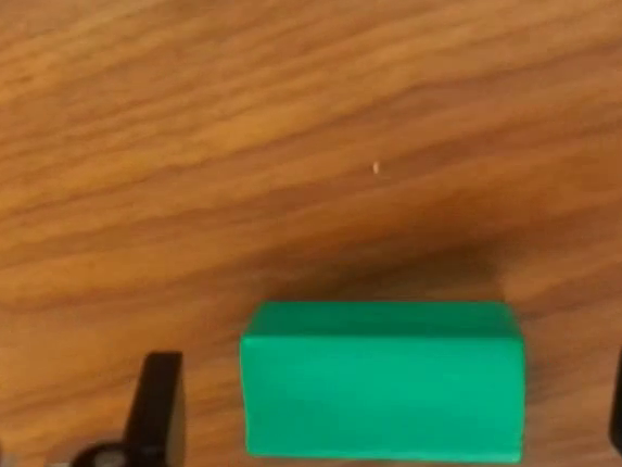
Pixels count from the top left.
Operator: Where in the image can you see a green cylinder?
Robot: I don't see a green cylinder.
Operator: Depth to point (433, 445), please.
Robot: 6.5 inches
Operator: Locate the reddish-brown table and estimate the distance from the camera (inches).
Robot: (10, 113), 7.8 inches
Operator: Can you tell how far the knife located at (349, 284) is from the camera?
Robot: I can't see the knife here.
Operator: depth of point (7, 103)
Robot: 7.8 inches
